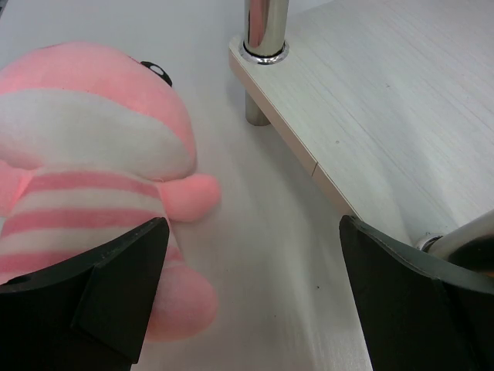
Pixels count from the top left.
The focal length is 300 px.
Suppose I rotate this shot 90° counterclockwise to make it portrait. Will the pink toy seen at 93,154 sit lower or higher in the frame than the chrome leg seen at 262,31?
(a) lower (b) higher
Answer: a
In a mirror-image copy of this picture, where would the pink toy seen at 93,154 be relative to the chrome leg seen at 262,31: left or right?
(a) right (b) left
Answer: a
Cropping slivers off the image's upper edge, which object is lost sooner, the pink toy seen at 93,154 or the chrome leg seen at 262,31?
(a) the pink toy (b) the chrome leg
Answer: b
